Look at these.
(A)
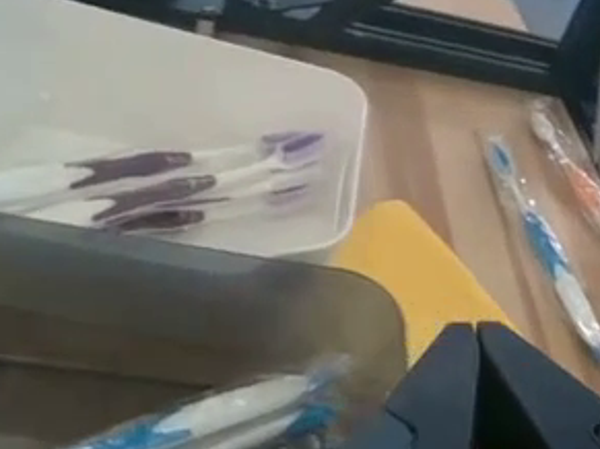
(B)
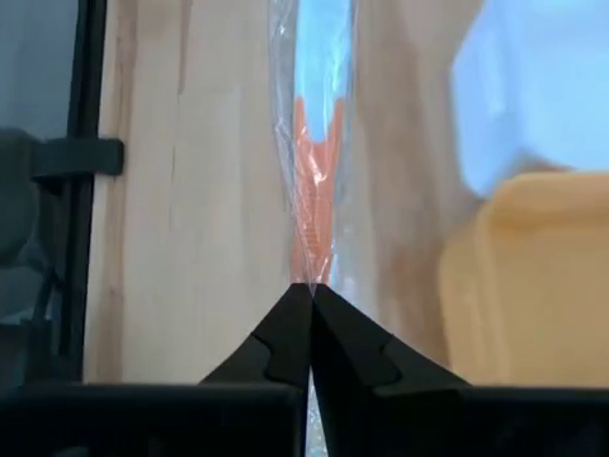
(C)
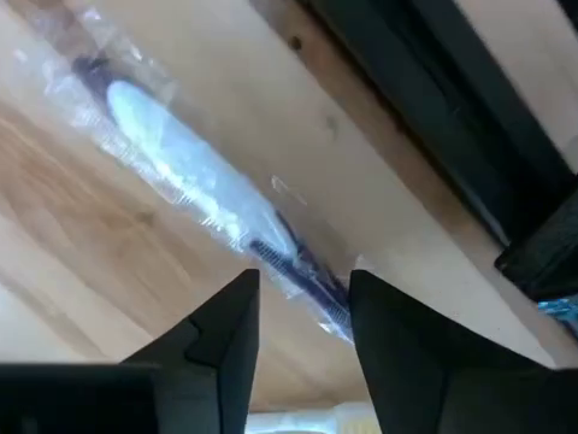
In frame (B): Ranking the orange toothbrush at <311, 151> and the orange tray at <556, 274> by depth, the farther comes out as the orange tray.
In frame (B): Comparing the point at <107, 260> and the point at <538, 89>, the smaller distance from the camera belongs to the point at <107, 260>.
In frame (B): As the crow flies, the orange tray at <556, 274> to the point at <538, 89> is 134mm.
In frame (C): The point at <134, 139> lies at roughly 98mm from the camera.
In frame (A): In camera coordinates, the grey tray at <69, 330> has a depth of 310mm.
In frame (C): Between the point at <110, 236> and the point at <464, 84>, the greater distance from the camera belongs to the point at <110, 236>.
